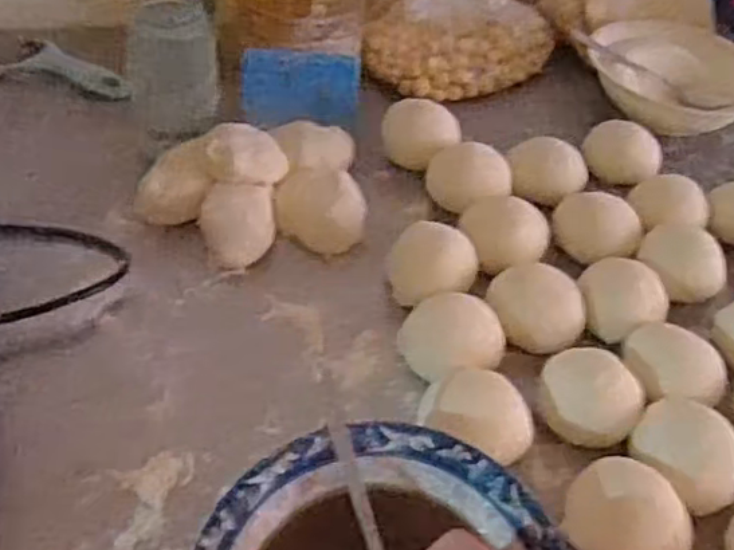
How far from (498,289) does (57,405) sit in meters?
0.28

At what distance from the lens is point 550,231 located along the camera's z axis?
612 millimetres

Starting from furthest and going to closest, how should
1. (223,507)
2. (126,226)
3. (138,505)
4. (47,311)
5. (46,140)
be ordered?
(46,140)
(126,226)
(47,311)
(138,505)
(223,507)

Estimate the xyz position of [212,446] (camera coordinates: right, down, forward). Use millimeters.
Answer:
(-88, 98, 491)

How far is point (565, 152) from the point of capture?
2.117 ft

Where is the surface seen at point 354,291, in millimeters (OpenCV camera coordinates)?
(-8, 11, 582)

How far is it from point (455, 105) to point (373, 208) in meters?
0.16

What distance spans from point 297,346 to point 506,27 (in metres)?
0.41

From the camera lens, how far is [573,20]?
0.79 meters

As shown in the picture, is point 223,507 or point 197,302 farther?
point 197,302

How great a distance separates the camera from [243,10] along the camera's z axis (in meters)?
0.71

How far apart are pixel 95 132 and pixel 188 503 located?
363 mm

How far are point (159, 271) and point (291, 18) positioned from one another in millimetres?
258

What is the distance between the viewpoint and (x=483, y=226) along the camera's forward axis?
0.60 metres

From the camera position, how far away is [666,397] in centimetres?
49.1

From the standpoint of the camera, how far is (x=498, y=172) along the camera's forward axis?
63.7cm

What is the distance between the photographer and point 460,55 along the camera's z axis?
760 mm

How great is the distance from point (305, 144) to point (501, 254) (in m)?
0.18

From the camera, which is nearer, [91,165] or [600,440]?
[600,440]

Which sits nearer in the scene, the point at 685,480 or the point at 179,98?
the point at 685,480

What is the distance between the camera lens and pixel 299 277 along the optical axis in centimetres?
59.3

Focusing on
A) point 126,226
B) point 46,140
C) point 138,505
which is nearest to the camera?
point 138,505

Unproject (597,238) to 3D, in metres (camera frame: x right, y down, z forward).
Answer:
(0.175, -0.028, 0.605)
